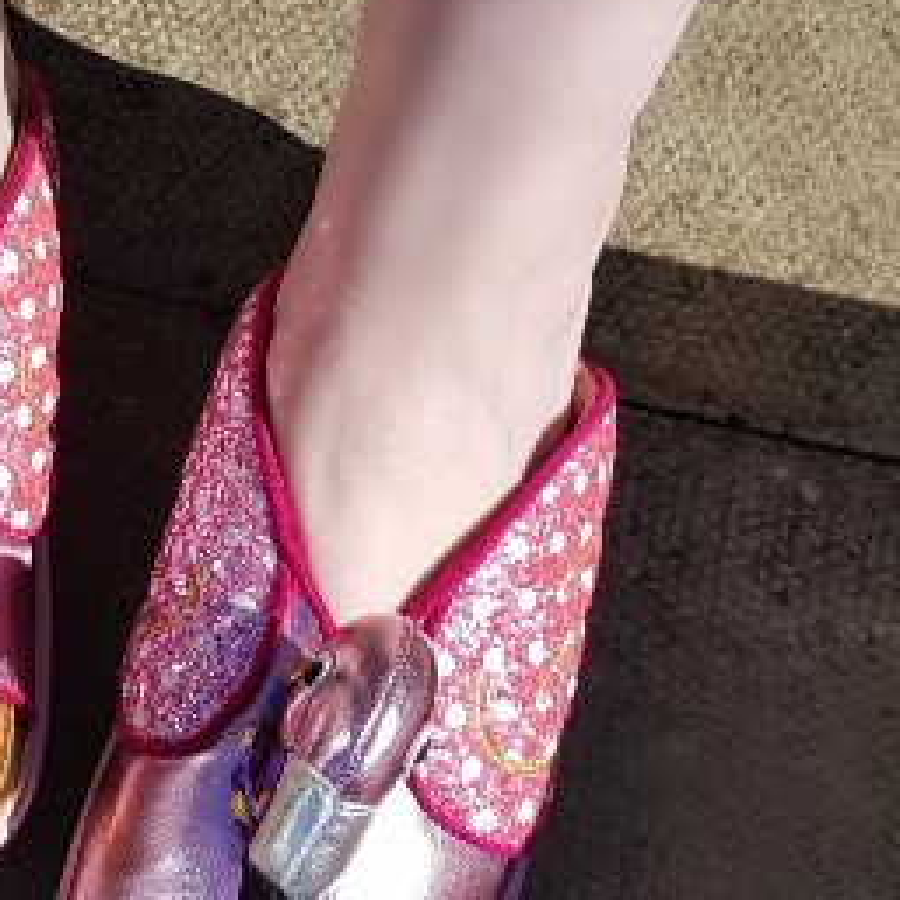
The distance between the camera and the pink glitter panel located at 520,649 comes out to 0.832 m.
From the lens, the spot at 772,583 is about 0.913 m away.
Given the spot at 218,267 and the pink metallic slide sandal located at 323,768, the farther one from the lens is the spot at 218,267.
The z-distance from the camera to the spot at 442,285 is 0.804 m.
